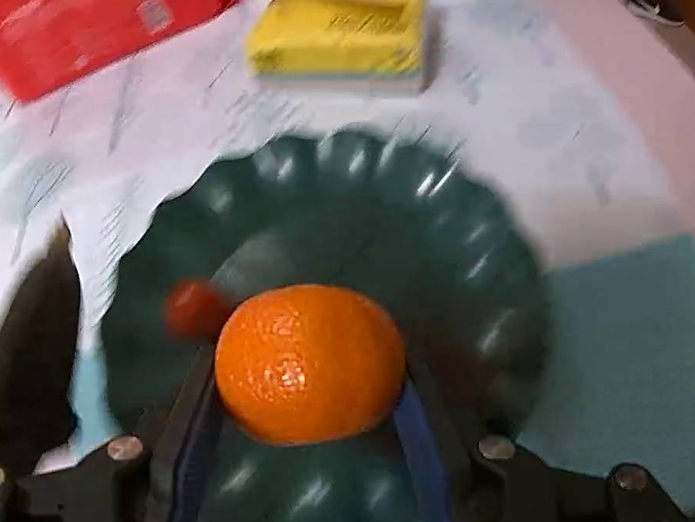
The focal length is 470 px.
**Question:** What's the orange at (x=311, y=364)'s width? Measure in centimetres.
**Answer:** 4.3 centimetres.

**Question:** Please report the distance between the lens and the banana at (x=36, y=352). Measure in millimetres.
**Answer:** 126 millimetres.

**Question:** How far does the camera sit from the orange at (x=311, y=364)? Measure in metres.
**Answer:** 0.093 metres.

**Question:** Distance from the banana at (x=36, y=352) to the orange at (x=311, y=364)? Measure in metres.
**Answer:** 0.092 metres.

